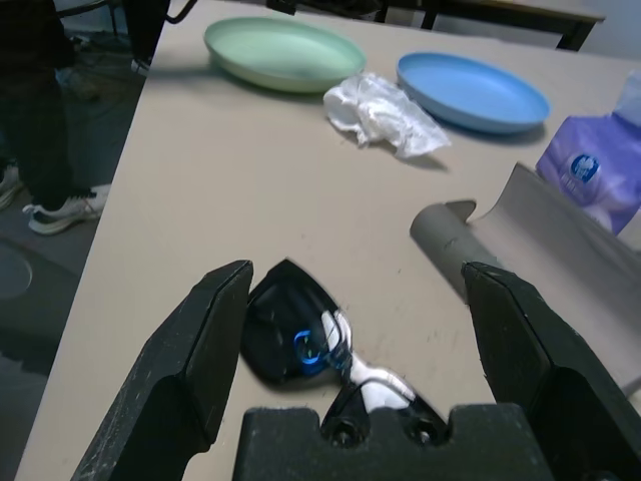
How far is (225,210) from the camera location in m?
0.26

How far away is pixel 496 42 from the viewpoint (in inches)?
29.62

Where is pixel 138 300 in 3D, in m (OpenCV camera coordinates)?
(-0.093, 0.032, 0.202)

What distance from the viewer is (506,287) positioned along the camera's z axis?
0.325 feet

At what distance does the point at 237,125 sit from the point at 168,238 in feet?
0.49

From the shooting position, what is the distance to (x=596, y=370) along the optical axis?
74mm

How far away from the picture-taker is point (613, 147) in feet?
1.07

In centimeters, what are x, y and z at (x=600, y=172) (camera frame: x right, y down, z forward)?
(22.9, -5.3, 31.7)

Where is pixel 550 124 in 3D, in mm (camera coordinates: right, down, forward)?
(293, -143, 493)

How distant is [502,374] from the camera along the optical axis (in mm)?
94

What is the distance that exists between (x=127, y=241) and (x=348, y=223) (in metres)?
0.14

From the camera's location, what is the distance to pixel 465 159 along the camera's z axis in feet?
1.26

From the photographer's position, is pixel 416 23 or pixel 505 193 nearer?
pixel 505 193

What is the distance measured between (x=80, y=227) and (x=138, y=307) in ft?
4.10

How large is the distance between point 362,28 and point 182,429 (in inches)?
26.87

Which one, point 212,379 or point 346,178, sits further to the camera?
point 346,178

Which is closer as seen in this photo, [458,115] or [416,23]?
[458,115]

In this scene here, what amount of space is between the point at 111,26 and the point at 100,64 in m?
0.55

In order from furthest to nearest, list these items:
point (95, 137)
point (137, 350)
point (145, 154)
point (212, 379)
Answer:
point (95, 137) → point (145, 154) → point (137, 350) → point (212, 379)

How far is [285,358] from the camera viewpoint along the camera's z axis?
0.608 feet

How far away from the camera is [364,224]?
11.13 inches

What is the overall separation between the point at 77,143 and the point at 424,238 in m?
1.68

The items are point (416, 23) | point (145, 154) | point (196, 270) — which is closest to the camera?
point (196, 270)
